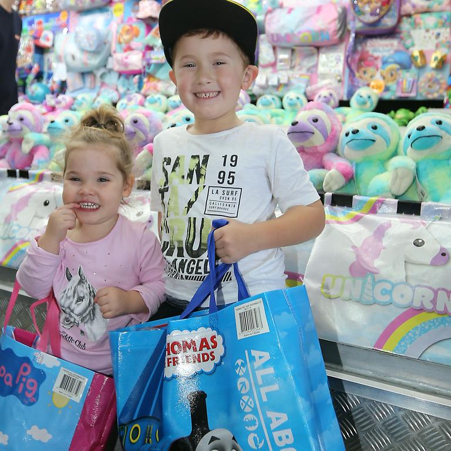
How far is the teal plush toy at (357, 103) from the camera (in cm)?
232.4
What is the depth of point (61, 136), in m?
2.299
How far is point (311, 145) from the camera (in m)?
1.775
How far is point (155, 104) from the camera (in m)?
2.816
